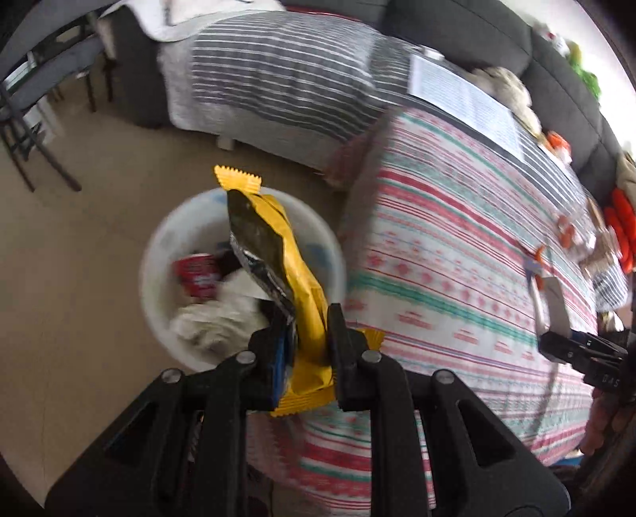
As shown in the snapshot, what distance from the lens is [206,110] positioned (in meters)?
0.526

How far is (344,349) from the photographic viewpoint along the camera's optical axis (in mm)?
79

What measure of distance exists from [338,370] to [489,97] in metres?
0.690

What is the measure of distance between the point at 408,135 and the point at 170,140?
0.721 metres

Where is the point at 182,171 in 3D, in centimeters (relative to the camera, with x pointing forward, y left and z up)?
(61.5, 36.2, 22.8)

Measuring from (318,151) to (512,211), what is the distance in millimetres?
445

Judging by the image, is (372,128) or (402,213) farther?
(372,128)

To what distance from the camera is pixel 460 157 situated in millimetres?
334

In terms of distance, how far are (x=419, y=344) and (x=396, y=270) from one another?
0.244 ft

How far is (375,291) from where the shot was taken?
21.4cm

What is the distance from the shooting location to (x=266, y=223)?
0.093 meters

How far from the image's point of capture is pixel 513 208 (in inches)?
12.58

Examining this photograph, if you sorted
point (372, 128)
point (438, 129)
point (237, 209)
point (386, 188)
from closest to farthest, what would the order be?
point (237, 209) → point (386, 188) → point (438, 129) → point (372, 128)

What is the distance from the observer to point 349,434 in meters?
0.154

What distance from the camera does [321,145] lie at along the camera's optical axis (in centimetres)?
53.8

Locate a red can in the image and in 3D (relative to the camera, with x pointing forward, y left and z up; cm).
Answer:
[198, 275], at (22.6, 10.8, -2.4)

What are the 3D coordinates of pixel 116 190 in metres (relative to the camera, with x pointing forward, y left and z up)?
(0.554, 0.579, 0.182)

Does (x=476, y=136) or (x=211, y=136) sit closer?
(x=476, y=136)
